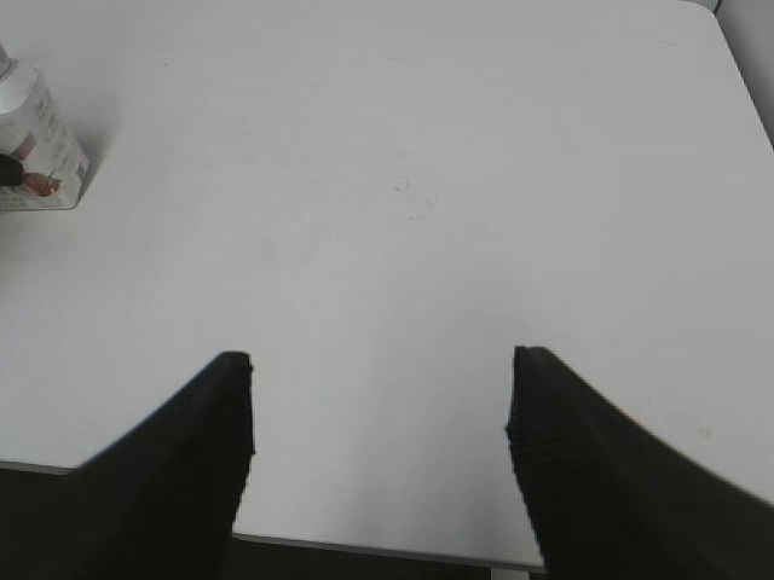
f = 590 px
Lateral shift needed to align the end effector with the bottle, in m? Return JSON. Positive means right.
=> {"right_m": -0.225}
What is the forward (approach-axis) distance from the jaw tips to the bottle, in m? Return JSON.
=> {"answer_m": 0.305}
